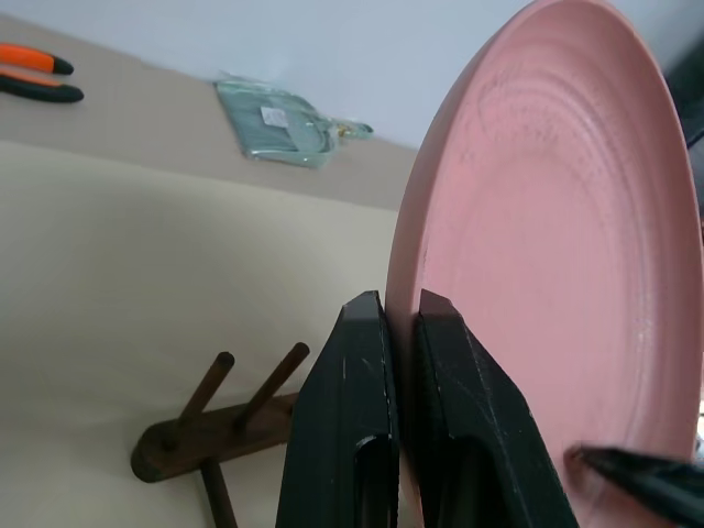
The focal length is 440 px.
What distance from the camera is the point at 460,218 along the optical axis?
5.16 inches

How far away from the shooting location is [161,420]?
0.240 meters

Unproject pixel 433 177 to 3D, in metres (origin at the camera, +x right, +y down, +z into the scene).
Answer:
(0.016, -0.017, 0.085)

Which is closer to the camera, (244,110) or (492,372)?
(492,372)

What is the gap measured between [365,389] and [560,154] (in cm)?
14.7

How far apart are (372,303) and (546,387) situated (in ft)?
0.366

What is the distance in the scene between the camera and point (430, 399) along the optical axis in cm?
6.6

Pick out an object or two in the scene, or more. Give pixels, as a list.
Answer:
- clear plastic bag [281,122]

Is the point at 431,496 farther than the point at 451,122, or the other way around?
the point at 451,122

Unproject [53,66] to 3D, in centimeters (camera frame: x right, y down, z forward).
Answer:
(-26.3, -17.6, 37.7)

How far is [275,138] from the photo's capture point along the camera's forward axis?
517 mm

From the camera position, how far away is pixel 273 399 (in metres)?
0.262

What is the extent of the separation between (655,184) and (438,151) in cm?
17.1

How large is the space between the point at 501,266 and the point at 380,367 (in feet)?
0.296

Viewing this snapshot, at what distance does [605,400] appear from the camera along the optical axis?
19.4 centimetres

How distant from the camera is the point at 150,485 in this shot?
0.712 ft

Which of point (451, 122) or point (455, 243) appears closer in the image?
point (451, 122)

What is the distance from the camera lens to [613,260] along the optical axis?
0.667 feet
